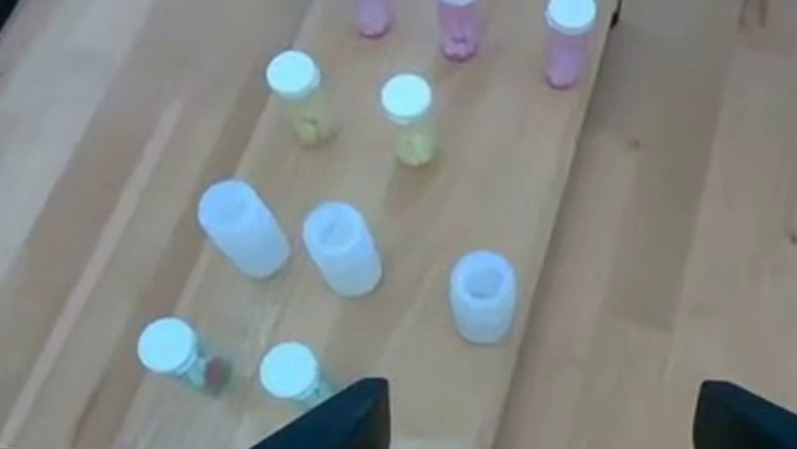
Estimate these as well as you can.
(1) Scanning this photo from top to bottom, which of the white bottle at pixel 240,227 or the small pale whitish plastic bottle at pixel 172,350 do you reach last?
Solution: The small pale whitish plastic bottle
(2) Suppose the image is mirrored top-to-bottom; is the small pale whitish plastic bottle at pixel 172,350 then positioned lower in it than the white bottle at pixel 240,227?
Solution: No
